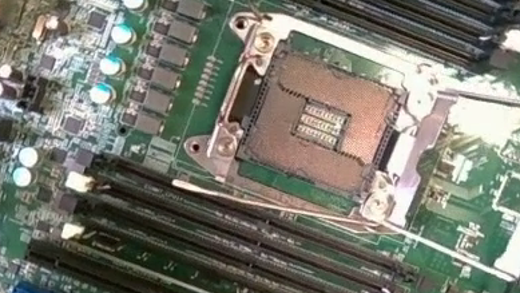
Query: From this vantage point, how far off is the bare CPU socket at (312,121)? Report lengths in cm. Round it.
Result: Its depth is about 23 centimetres.
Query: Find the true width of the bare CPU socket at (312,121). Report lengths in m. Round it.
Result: About 0.06 metres.
